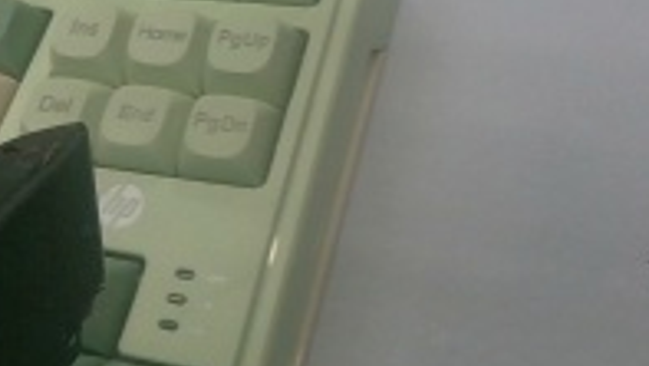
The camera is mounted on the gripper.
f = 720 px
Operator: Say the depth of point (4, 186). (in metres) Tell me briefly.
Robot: Depth: 0.080 m.
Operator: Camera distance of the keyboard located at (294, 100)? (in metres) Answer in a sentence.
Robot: It's about 0.150 m away.
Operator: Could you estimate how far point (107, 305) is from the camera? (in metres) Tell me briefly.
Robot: About 0.136 m.
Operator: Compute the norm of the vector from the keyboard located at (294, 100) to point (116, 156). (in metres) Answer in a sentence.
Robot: They're about 0.039 m apart.
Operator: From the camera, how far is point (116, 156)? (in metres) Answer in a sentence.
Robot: Point (116, 156) sits about 0.148 m away.
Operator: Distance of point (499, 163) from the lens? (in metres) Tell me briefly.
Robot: Looks like 0.169 m.
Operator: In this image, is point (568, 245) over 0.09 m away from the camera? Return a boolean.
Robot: true
